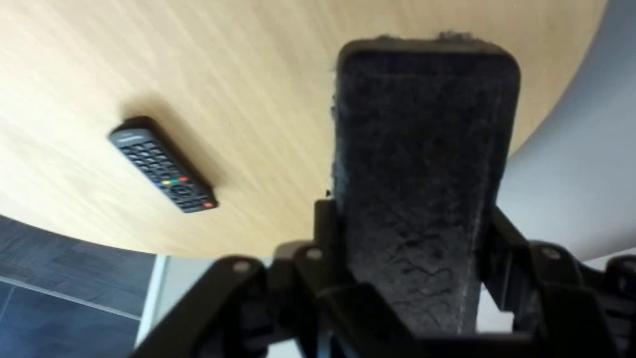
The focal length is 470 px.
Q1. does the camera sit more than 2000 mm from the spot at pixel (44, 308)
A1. yes

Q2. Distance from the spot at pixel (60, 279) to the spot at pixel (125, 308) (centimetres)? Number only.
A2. 41.9

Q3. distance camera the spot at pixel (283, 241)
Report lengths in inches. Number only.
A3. 28.3

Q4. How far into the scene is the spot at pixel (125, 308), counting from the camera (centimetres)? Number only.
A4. 288.3

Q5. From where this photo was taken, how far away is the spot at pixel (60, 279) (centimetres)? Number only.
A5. 266.3

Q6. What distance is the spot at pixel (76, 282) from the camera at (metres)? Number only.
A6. 2.687

